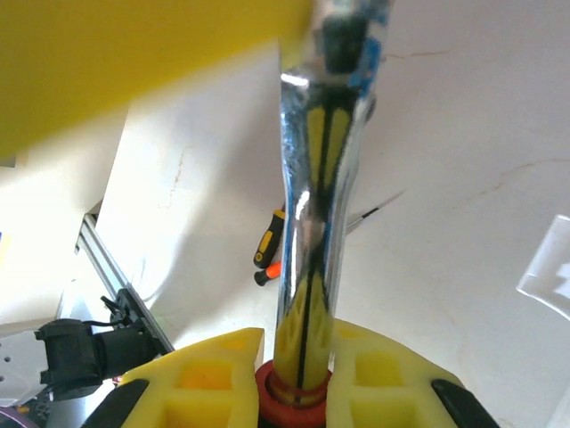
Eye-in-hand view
Of the chrome ratchet wrench near (319, 205) and the spot at (204, 226), which sits deeper in the scene?
=> The spot at (204, 226), I'd say.
Which is nearer to us in this shot, the spot at (32, 254) or the spot at (453, 18)?
=> The spot at (453, 18) is closer to the camera.
the spot at (542, 111) vs the spot at (71, 299), which is further away
=> Looks like the spot at (71, 299).
Of the two, the spot at (358, 318) and the spot at (448, 312), which one is farther back?
=> The spot at (358, 318) is the farther one.
